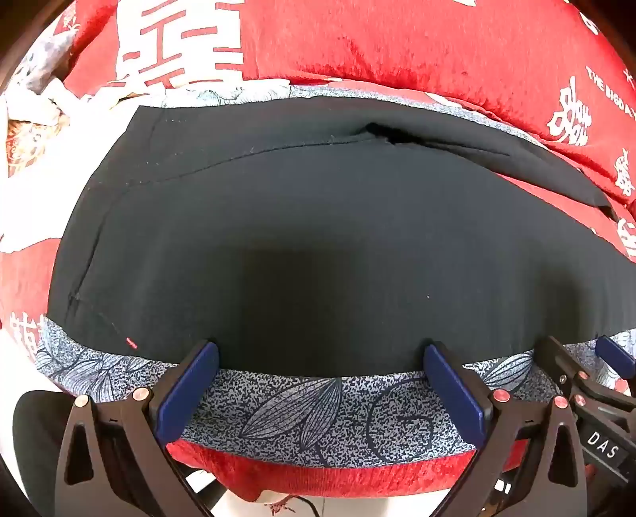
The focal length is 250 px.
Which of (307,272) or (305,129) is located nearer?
(307,272)

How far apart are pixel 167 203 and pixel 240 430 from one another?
16.0 centimetres

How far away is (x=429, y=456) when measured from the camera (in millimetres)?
90

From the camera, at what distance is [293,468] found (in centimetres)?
8.8

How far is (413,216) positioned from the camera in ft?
0.479

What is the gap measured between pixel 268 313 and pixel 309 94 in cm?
31.6

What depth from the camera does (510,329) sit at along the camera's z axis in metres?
0.117

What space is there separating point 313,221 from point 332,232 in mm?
14

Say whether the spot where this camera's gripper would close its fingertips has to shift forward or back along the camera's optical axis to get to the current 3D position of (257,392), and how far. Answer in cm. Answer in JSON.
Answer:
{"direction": "back", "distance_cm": 2.3}

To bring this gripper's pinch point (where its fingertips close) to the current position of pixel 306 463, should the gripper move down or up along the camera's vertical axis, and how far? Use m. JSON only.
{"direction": "down", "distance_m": 0.057}

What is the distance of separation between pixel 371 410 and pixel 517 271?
136 mm

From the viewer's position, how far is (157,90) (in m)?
0.309

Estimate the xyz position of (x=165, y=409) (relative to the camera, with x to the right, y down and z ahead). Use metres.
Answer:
(-0.053, 0.048, 0.062)

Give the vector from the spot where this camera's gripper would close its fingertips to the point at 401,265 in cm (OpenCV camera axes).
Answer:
(4.6, -3.8, 0.3)

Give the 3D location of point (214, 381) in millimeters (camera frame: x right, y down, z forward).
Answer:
(-52, 55, 104)

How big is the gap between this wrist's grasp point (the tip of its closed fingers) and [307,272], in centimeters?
3.4

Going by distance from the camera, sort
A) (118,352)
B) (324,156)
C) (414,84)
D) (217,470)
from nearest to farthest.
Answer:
(217,470) → (118,352) → (324,156) → (414,84)

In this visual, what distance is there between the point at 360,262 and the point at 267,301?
0.055 m

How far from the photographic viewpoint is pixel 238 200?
0.494 feet

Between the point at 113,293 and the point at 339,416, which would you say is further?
the point at 113,293

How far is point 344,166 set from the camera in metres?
0.162

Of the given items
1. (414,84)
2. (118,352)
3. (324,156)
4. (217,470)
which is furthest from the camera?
(414,84)

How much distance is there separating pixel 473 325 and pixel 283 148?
0.178m

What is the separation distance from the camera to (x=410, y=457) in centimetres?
9.0

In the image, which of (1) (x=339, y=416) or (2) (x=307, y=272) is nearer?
(1) (x=339, y=416)

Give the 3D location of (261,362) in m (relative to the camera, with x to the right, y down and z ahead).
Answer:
(-0.029, 0.046, 0.113)

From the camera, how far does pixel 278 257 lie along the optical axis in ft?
0.443
